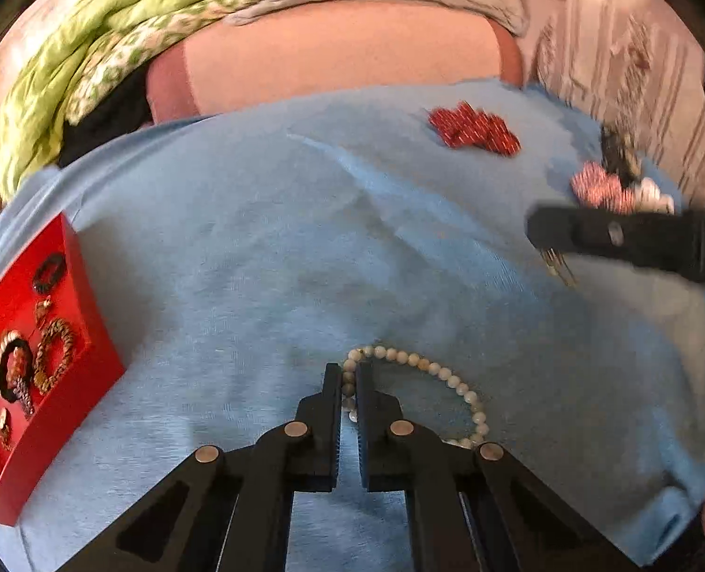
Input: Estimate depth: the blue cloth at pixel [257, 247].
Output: 180mm
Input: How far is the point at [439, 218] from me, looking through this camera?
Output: 192mm
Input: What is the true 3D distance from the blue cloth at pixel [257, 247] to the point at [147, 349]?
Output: 97mm
